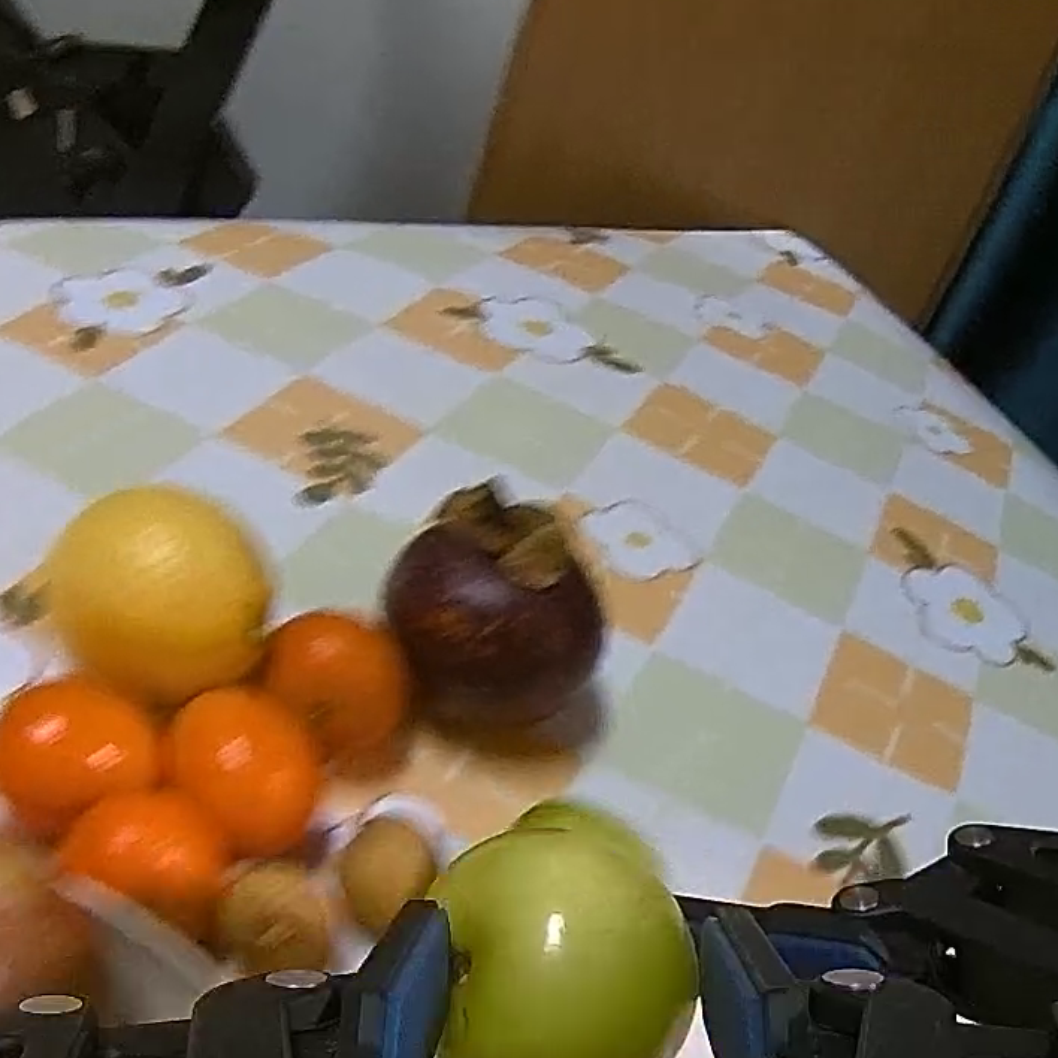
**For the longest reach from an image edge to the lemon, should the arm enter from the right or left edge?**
Right

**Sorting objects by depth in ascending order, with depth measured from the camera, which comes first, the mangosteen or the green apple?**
The green apple

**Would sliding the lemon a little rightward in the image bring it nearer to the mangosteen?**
Yes

